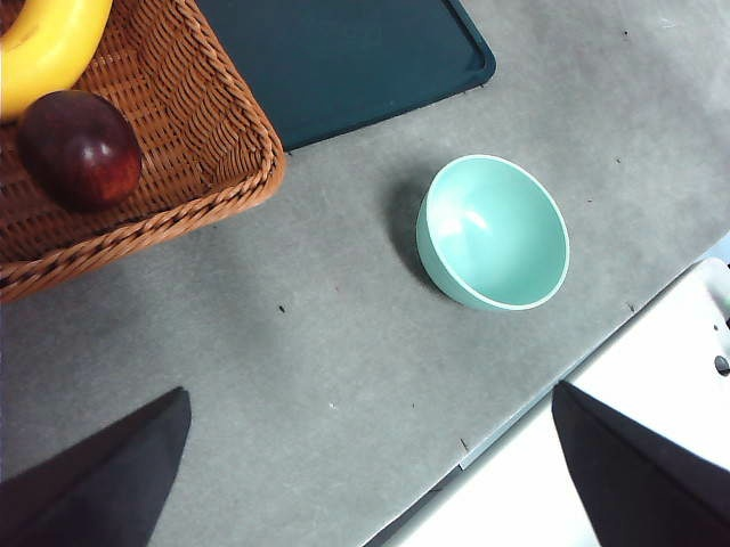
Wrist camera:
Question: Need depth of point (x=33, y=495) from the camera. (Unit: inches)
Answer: ~3.1 inches

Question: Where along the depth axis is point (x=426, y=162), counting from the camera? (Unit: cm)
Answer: ~43.9 centimeters

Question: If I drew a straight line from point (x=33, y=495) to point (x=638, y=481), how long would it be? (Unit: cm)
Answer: ~9.6 centimeters

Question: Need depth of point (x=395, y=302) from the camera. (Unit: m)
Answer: ~0.382 meters

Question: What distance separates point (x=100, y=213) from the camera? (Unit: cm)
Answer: ~31.5 centimeters

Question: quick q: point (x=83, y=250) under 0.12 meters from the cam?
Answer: No

